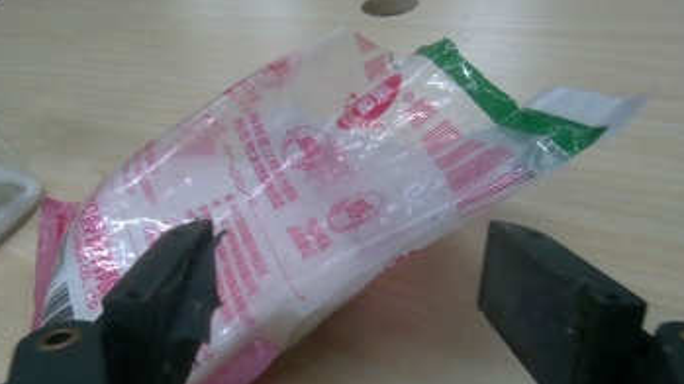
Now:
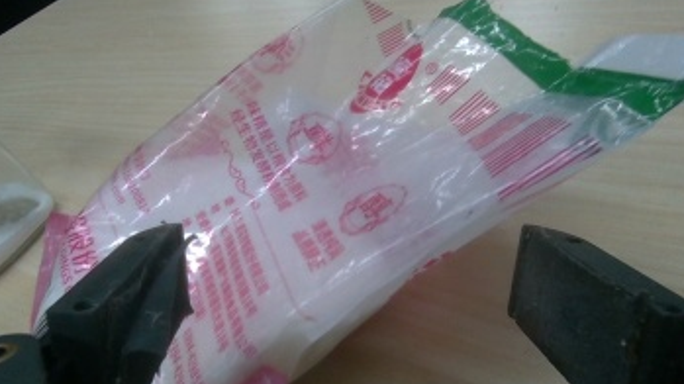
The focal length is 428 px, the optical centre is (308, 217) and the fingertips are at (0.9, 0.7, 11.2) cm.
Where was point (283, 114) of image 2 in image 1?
[279, 125]
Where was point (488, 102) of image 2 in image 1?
[453, 130]
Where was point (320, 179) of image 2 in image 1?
[310, 183]
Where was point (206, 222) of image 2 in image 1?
[208, 214]
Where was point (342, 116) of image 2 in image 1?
[330, 130]
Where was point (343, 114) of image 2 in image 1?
[331, 129]
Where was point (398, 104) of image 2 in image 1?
[379, 125]
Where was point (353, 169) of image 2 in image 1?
[339, 177]
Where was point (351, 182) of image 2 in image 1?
[337, 188]
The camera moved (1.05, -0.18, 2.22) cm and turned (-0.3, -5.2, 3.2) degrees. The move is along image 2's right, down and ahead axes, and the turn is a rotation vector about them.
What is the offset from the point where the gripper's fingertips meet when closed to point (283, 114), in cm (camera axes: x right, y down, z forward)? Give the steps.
Same point in image 1: (279, 125)
Lens distortion: small
Without the rotation = (279, 125) rotated by (0.3, 5.2, -3.2) degrees = (313, 124)
Disparity in x = 313 - 283 = 30 px
Pixels from centre = 313 - 308 = 5 px
Depth = (focal length * move right - pixels from centre * move ahead) / disparity = (428 * 1.05 - 5 * 2.22) / 30 = (449.4 - 11.1) / 30 = 438.3 / 30 = 14.6 cm
Right of the camera = (x - centre x) * depth / focal length = (283 - 308) * 14.6 / 428 = -0.9 cm
Down from the camera = (y - centre y) * depth / focal length = (114 - 217) * 14.6 / 428 = -3.5 cm
Offset = (right, down, depth) - fingertips = (-0.9, -3.5, 14.6) - (0.9, 0.7, 11.2) = (-1.8, -4.2, 3.4) cm
Between the fingers? no
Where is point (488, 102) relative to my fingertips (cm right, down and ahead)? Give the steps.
Same point in image 1: (453, 130)
Lens distortion: small
Without the rotation = (453, 130) rotated by (0.3, 5.2, -3.2) degrees = (493, 115)
Disparity in y = 115 - 102 = 13 px
Pixels from centre = 115 - 217 = -102 px
Depth = (focal length * move down - pixels from centre * move ahead) / disparity = (428 * (-0.18) - (-102) * 2.22) / 13 = (-77.04 - (-226.44)) / 13 = 149.4 / 13 = 11.5 cm
Right of the camera = (x - centre x) * depth / focal length = (488 - 308) * 11.5 / 428 = 4.8 cm
Down from the camera = (y - centre y) * depth / focal length = (102 - 217) * 11.5 / 428 = -3.1 cm
Offset = (right, down, depth) - fingertips = (4.8, -3.1, 11.5) - (0.9, 0.7, 11.2) = (3.9, -3.8, 0.3) cm
Between the fingers? no
